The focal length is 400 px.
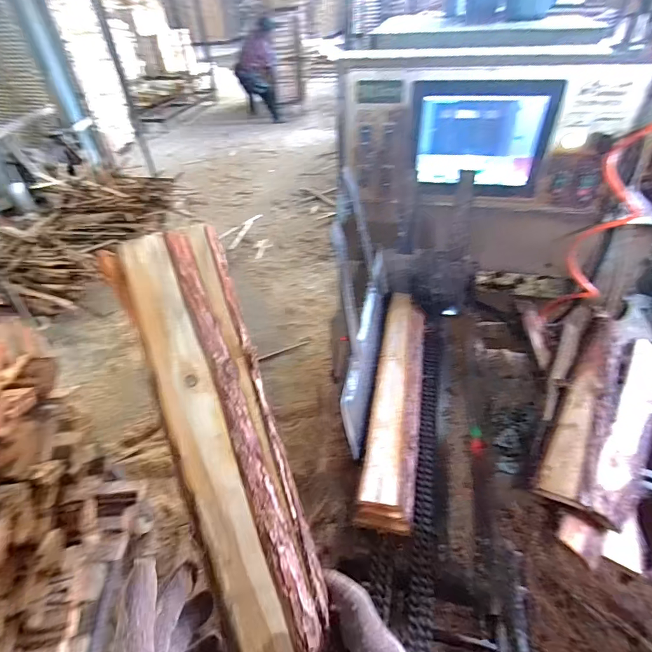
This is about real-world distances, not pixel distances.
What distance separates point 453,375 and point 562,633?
0.964 meters

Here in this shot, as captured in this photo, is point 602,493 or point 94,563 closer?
point 602,493

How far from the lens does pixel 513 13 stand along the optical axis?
1.181 meters

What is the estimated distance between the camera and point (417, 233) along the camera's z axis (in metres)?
0.898

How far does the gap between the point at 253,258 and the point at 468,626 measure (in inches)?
96.92

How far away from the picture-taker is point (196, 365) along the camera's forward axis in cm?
35.2

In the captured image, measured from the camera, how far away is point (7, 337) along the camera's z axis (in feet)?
2.593

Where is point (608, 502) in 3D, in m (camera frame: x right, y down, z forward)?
(0.392, 0.246, 0.552)

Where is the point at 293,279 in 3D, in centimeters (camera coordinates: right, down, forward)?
(-21.4, -30.5, 259.5)

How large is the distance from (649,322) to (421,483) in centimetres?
100.5

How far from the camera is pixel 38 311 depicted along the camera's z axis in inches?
89.64

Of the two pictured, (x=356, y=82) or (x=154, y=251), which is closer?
(x=154, y=251)

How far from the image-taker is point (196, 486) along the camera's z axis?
33.8 centimetres

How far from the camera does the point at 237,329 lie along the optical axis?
36.9 centimetres

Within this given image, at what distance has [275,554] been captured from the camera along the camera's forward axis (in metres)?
0.323

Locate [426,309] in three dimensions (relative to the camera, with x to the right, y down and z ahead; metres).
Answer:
(0.241, -0.040, 0.950)

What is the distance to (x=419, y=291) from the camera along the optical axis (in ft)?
3.060

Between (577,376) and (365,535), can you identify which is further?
(577,376)

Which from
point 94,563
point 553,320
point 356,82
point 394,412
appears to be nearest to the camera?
point 394,412

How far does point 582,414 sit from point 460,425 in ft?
0.667

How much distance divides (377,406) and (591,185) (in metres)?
0.635

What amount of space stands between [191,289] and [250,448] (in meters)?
0.153

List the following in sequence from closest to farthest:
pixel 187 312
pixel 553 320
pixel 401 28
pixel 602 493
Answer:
pixel 187 312 → pixel 602 493 → pixel 553 320 → pixel 401 28
